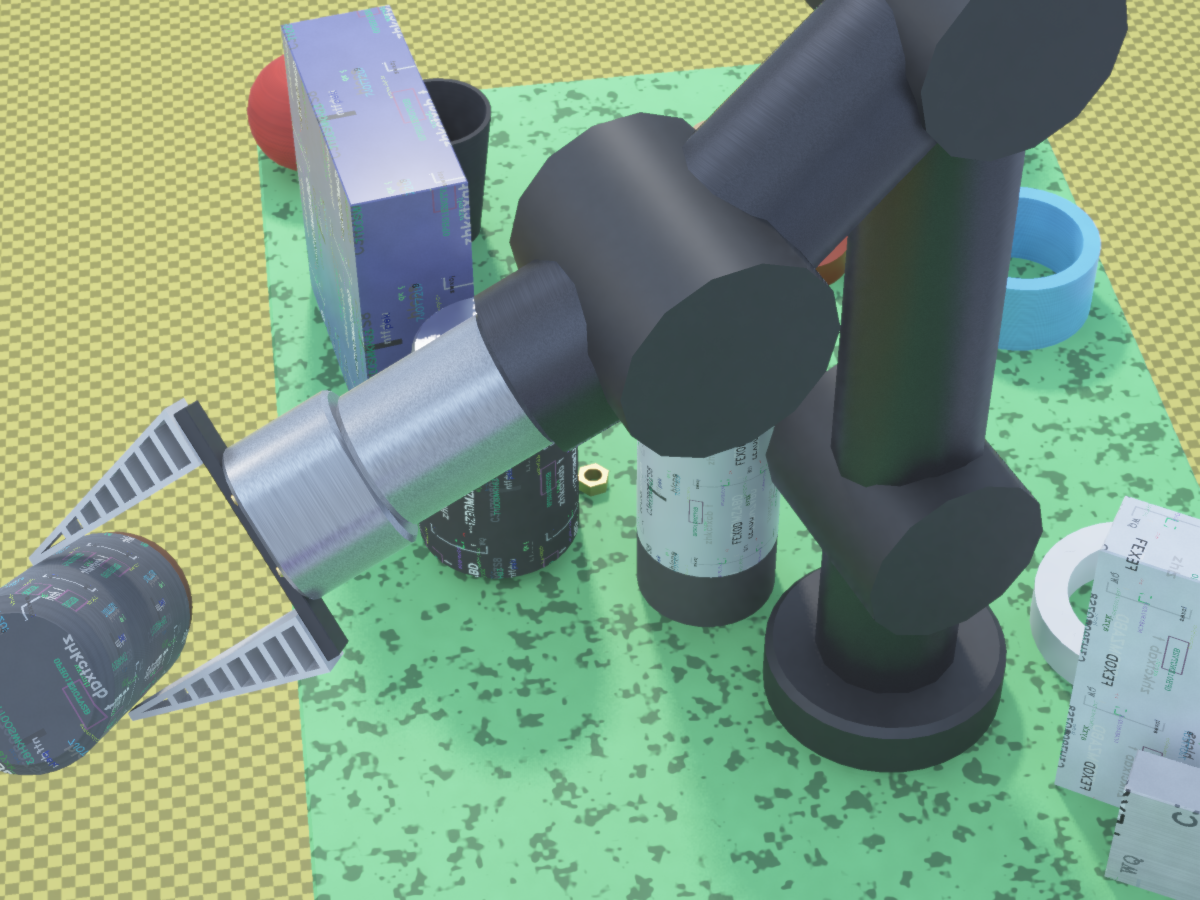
- How much distance separates the camera from the jar at pixel [85, 645]?
- About 96 cm
- What's the distance to the nut at pixel [593, 474] from the camera position?
- About 143 cm
- How much more distant than the spot at pixel [765, 74] is the spot at pixel [902, 750]?
- About 28 cm
- From the camera's point of view, is the box at pixel [374, 188] more than 250 cm away?
- No
- Which sits in front relative to the camera, the spot at pixel [1139, 785] or the spot at pixel [1001, 431]?
- The spot at pixel [1139, 785]
- What distance separates the spot at pixel [609, 435] from the camera?
- About 146 cm
